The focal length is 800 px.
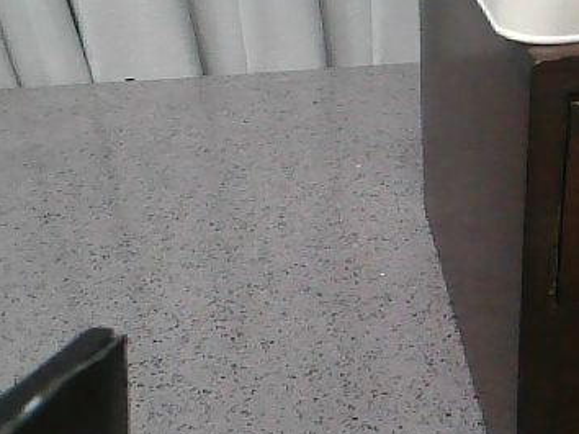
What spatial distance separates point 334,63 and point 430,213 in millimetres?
302

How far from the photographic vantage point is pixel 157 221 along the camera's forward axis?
58.0cm

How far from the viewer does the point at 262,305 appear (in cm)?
48.6

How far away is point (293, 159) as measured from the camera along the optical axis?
632mm

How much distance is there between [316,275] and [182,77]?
35.3 centimetres

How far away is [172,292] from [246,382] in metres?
0.098

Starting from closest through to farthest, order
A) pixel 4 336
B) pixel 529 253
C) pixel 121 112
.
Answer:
pixel 529 253
pixel 4 336
pixel 121 112

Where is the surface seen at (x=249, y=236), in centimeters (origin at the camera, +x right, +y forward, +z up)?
(-2.7, 54.9, -1.3)

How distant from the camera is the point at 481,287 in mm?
353

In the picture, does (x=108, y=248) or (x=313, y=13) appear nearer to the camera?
(x=108, y=248)

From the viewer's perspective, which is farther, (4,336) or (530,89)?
(4,336)

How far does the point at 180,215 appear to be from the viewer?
58.2 centimetres

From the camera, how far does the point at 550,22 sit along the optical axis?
23.6cm

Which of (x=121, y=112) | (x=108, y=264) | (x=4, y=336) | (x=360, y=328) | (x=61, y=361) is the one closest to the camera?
(x=61, y=361)

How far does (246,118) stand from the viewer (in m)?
0.701

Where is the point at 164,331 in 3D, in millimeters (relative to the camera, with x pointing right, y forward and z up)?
(-71, 479, -65)

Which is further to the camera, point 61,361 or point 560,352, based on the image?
point 560,352

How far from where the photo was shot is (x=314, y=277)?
502 millimetres

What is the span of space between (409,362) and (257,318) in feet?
0.314

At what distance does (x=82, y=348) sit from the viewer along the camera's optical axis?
106 millimetres

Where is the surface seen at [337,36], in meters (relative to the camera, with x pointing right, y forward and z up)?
(0.046, 0.763, 0.173)

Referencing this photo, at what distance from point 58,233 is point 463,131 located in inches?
12.97

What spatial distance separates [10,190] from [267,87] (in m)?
0.242
